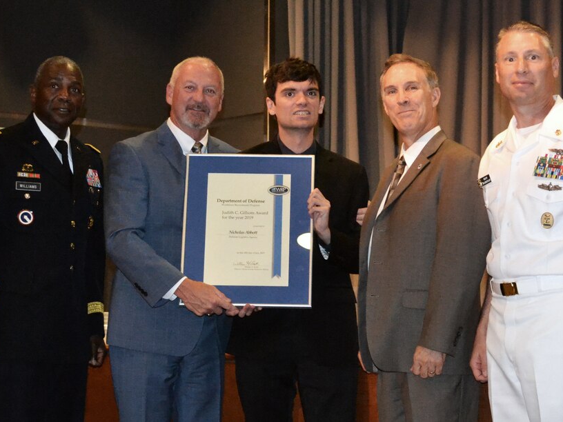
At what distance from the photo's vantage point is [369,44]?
511 centimetres

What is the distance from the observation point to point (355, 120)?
16.5ft

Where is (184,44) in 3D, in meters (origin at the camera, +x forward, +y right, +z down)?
(5.54, -0.69, -1.18)

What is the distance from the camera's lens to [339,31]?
5.17 m

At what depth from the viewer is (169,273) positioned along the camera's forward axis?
272cm

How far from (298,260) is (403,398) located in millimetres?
607

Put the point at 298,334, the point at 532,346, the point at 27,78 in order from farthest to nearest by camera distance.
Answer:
the point at 27,78 → the point at 298,334 → the point at 532,346

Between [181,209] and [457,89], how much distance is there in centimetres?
257

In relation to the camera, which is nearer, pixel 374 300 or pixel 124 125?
pixel 374 300

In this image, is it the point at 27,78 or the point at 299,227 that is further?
the point at 27,78

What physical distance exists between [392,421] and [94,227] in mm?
1325

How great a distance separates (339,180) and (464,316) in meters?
0.77

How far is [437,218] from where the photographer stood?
103 inches

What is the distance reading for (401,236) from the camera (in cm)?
266

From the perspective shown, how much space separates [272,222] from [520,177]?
2.96 ft

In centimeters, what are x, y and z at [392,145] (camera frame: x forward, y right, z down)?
(500, 72, -43)

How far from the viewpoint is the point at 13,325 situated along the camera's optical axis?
2687 millimetres

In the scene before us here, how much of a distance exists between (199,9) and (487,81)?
2.10 metres

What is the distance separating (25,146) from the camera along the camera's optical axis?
2.82m

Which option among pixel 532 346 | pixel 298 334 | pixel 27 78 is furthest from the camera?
pixel 27 78

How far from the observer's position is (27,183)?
2780 mm

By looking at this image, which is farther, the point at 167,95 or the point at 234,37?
the point at 234,37

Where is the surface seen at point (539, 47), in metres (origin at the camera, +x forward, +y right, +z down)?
(2.50, 0.84, -0.53)
